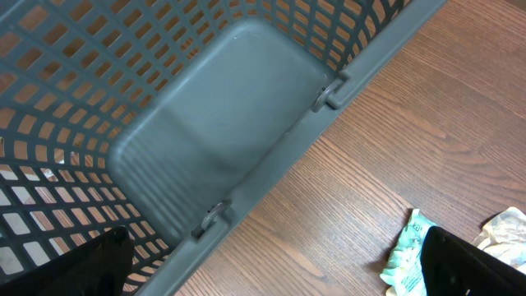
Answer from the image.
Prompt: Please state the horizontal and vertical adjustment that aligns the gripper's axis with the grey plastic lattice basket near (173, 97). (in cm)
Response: left by 15.5 and down by 4.8

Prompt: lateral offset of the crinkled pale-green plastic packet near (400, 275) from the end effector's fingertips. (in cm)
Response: right by 17.8

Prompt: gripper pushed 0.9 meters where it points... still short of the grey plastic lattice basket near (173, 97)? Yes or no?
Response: no

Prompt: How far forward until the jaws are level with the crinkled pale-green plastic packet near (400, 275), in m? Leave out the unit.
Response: 0.167

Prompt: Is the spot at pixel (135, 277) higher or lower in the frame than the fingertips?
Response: lower

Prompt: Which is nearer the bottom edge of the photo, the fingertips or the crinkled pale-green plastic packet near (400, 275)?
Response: the crinkled pale-green plastic packet near (400, 275)

